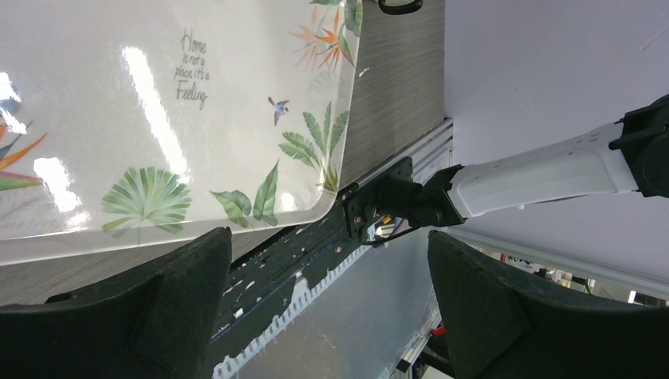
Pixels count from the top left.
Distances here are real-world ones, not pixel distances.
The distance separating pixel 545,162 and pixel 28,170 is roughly 46 centimeters.
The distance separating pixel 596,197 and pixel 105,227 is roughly 79 centimeters.
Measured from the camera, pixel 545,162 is 37 centimeters away.
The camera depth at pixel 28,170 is 22 centimeters.
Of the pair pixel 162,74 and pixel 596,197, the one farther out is pixel 596,197.
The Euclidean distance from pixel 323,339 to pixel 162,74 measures 44 centimeters.
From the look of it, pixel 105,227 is 26 centimeters from the camera.
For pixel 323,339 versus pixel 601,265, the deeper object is pixel 601,265.
